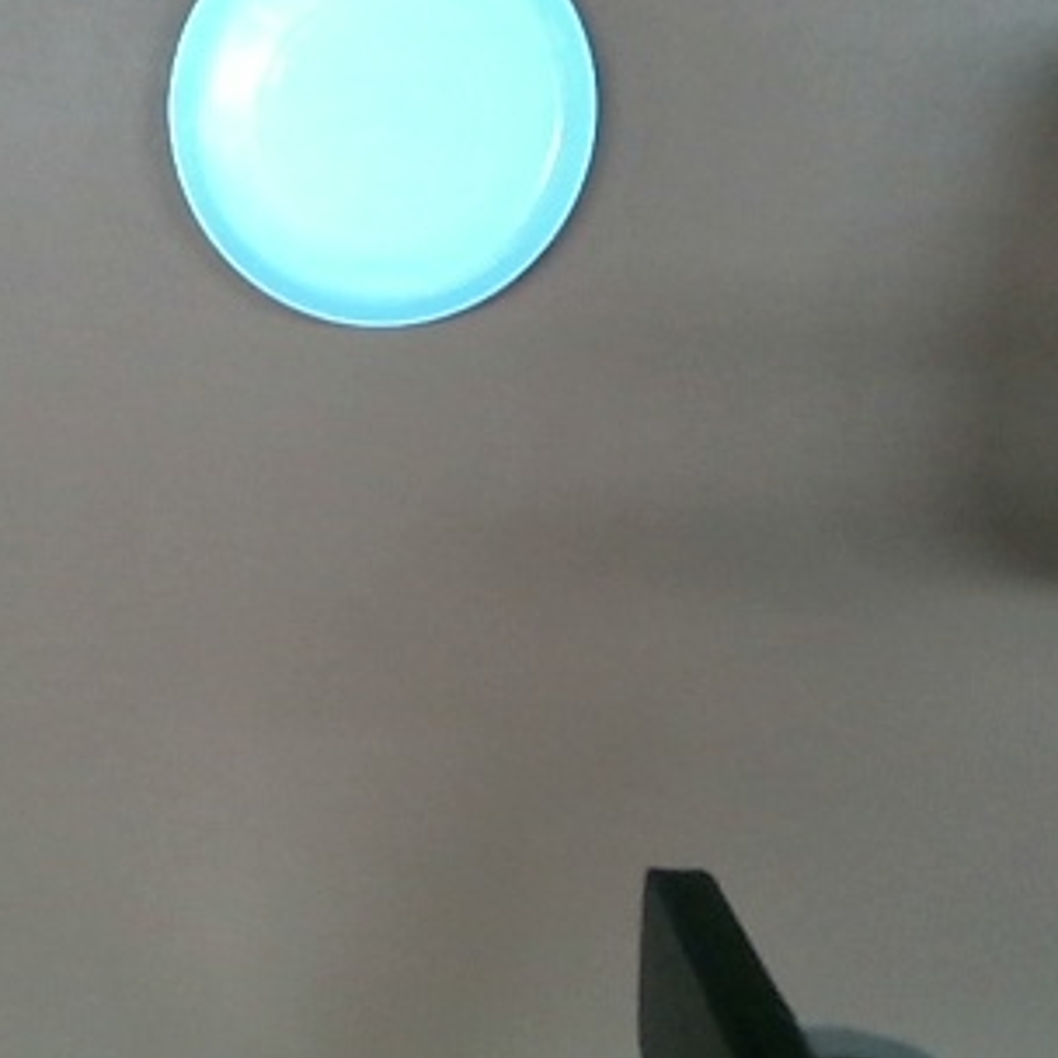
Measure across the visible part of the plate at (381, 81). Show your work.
Physical span ≈ 18.5 cm
Opposite edges: (168, 107), (593, 107)
Apparent span = 593 − 168 = 425 px
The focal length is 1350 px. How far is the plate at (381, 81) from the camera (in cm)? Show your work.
Depth = focal length × physical span / apparent span = 1350 × 18.5 / 425 = 58.8 cm
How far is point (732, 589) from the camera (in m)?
0.637
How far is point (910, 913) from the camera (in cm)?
66.5
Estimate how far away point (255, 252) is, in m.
0.607
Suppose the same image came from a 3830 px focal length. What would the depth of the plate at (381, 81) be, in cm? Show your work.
Depth = focal length × physical span / apparent span = 3830 × 18.5 / 425 = 166.7 cm
